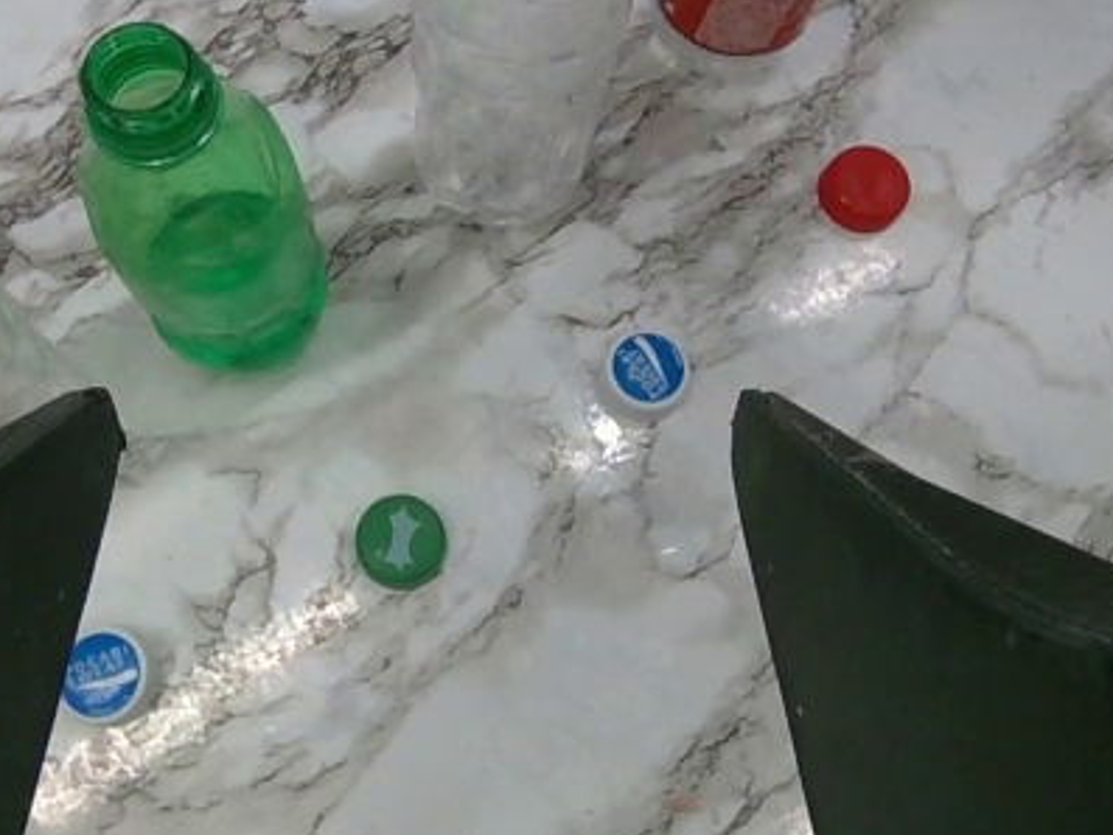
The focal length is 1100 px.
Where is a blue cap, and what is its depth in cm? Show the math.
Position in the image: (107, 668)
Edge pixels: (105, 629), (105, 724)
Span in the image = 724 − 629 = 95 px
Physical span ≈ 2.8 cm
Depth = focal length × physical span ÷ span in the image = 1100 × 2.8 ÷ 95 = 32.4 cm
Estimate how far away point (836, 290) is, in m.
0.400
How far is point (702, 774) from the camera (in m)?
0.341
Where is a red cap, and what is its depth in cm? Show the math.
Position in the image: (862, 186)
Edge pixels: (835, 159), (896, 221)
Span in the image = √((896 − 835)² + (221 − 159)²) = 87 px
Physical span ≈ 3.2 cm
Depth = focal length × physical span ÷ span in the image = 1100 × 3.2 ÷ 87 = 40.5 cm
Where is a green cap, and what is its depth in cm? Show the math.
Position in the image: (399, 536)
Edge pixels: (402, 494), (402, 589)
Span in the image = 589 − 494 = 95 px
Physical span ≈ 3.0 cm
Depth = focal length × physical span ÷ span in the image = 1100 × 3.0 ÷ 95 = 34.7 cm
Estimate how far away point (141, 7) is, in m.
0.436
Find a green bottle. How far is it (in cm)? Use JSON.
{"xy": [189, 172], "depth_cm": 26.2}
